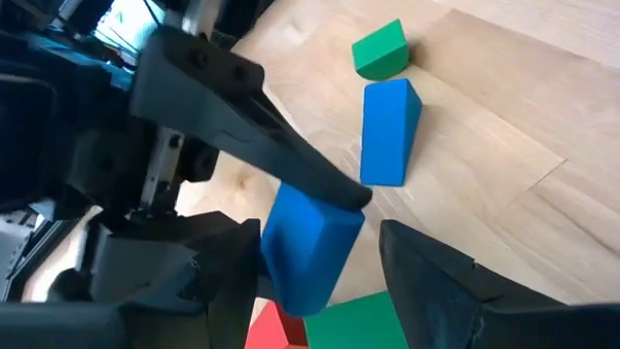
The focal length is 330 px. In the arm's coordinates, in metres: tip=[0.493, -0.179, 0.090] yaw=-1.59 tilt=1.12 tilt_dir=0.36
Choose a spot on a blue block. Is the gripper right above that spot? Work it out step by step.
Blue block: pixel (310, 251)
Spot straight below the gripper: (324, 236)
Error right in the picture: about 0.002 m
Error up in the picture: about -0.010 m
Picture right, in the arm's axes = (cos(yaw), sin(yaw)) = (cos(-1.59), sin(-1.59)) = (-0.019, -1.000)
Picture up, in the arm's axes = (-sin(yaw), cos(yaw)) = (1.000, -0.019)
Move = error right * picture right + error up * picture up = 0.002 * (-0.019, -1.000) + (-0.010) * (1.000, -0.019) = (-0.010, -0.002) m
Goal = tip + move = (0.493, -0.179) + (-0.010, -0.002) = (0.483, -0.181) m
Distance to move = sqrt((-0.010)^2 + (-0.002)^2) = 0.010 m
Lined up (within 0.02 m)? 0.010 < 0.02, so yes
